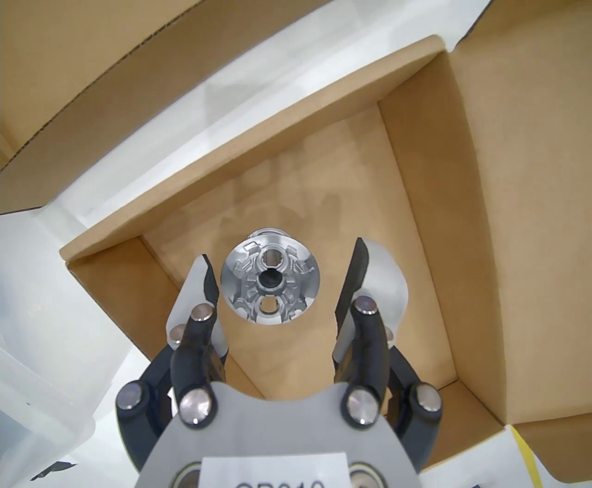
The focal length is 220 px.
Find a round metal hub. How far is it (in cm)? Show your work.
Location: (270, 278)
Edge pixels: (235, 311), (305, 246)
Span in pixels = √((305 − 235)² + (311 − 246)²) = 96 px
True span ≈ 5.1 cm
Distance from the camera = focal length × true span ÷ span in pixels = 220 × 5.1 ÷ 96 = 11.7 cm
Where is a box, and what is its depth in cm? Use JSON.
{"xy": [457, 160], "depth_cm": 11.0}
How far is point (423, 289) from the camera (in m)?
0.206
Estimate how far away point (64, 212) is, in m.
0.165
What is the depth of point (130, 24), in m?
0.075
